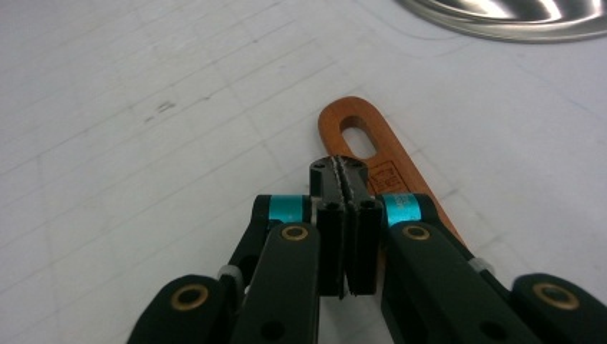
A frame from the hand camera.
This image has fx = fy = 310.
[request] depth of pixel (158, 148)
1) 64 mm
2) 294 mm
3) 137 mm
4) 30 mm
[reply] 3)
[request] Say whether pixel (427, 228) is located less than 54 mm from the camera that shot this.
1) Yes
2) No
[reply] 2)
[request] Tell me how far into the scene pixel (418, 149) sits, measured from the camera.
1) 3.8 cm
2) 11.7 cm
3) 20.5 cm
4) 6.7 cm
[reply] 2)
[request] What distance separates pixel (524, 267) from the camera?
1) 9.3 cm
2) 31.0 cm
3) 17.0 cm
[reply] 1)
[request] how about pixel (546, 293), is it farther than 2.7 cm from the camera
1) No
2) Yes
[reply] 2)
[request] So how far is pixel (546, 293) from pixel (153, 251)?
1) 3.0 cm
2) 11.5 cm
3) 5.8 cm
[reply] 2)
